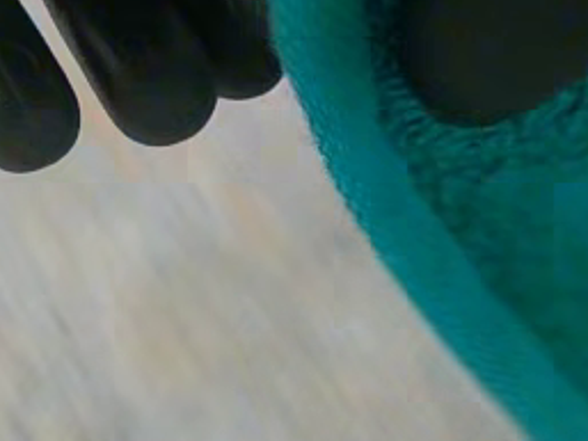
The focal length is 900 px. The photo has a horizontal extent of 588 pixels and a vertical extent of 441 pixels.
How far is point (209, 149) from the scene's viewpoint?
58.7 centimetres

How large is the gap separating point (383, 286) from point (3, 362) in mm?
253

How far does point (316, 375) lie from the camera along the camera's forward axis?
0.56 metres

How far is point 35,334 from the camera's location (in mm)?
591

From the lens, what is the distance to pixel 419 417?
1.820ft

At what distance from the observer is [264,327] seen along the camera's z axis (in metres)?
0.57

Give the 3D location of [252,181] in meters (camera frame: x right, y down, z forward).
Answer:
(-0.027, -0.026, 0.581)

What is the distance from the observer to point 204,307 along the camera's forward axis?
57.8 cm

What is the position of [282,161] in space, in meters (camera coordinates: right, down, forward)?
(-0.008, -0.039, 0.580)

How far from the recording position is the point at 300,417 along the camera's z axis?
0.56 metres

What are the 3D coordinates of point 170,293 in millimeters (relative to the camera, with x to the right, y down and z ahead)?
(-80, 46, 582)

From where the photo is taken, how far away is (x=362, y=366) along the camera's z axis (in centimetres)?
56.2

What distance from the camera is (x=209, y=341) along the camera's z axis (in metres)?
0.57

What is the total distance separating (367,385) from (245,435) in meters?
0.08
